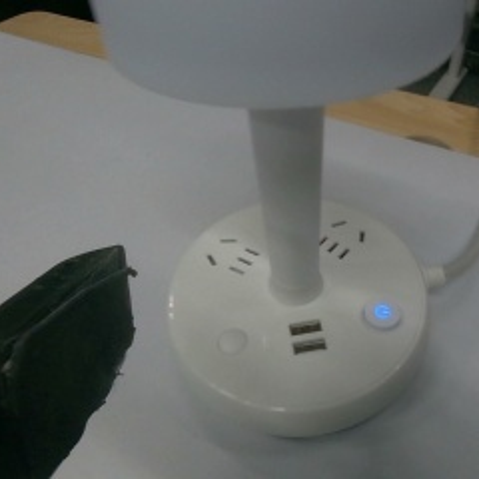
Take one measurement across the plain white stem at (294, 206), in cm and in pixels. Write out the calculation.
Actual span ≈ 2.0 cm
Opposite edges: (262, 206), (320, 206)
Apparent span = 320 - 262 = 58 px
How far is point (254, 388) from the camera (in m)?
0.163
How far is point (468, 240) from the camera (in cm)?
24.9
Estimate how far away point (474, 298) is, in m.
0.221
